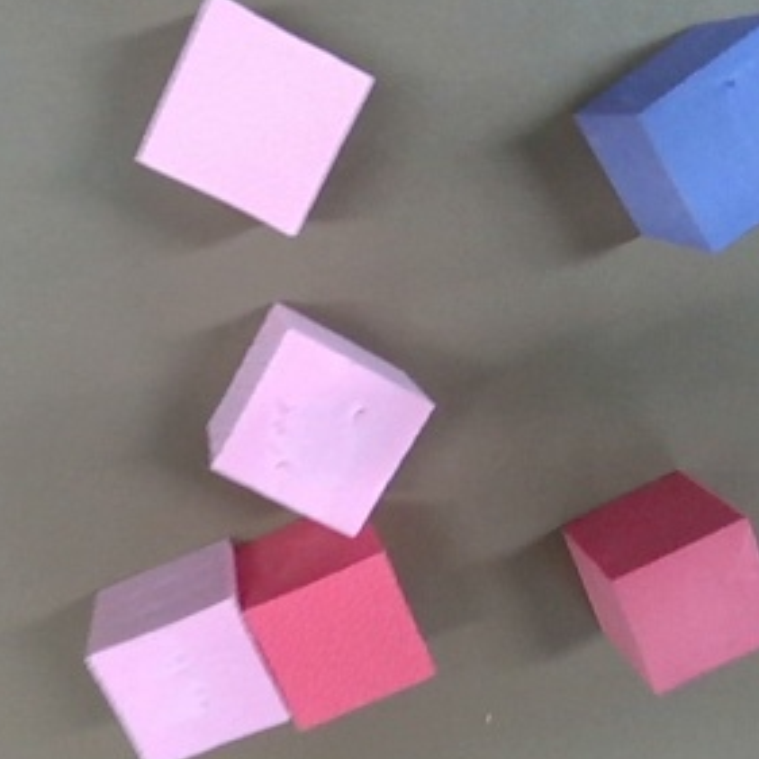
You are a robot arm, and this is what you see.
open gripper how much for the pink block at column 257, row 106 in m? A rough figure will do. The pink block at column 257, row 106 measures 0.06 m across.
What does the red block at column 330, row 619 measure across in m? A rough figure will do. The red block at column 330, row 619 is roughly 0.06 m across.
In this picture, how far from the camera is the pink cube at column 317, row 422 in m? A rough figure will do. The range from the camera to the pink cube at column 317, row 422 is 0.39 m.
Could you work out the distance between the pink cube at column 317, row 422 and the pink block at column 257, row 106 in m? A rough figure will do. The direct distance between the pink cube at column 317, row 422 and the pink block at column 257, row 106 works out to 0.11 m.
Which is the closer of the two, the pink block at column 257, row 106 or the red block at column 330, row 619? When the pink block at column 257, row 106 and the red block at column 330, row 619 are compared by distance to the camera, the closer is the pink block.
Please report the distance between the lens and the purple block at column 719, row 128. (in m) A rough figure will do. Seen from the camera, the purple block at column 719, row 128 lies at a depth of 0.36 m.
